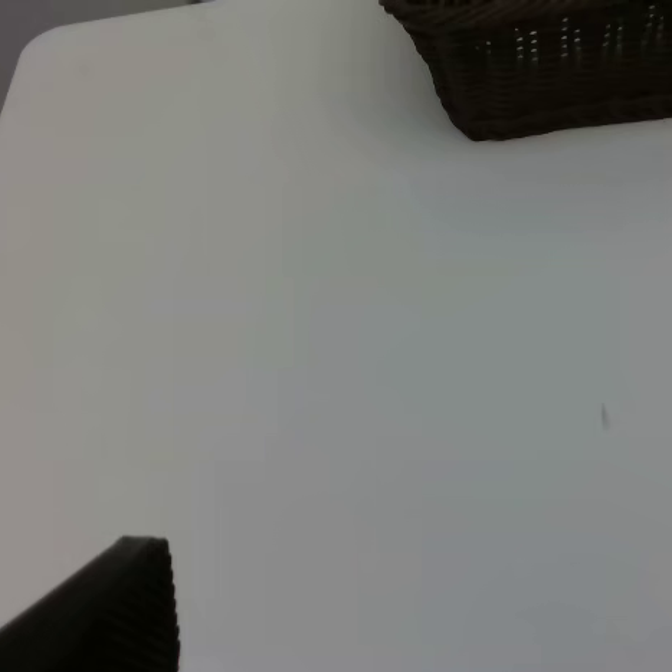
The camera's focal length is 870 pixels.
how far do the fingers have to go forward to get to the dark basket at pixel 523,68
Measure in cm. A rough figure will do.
37 centimeters
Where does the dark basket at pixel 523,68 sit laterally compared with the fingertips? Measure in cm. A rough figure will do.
5 centimeters right
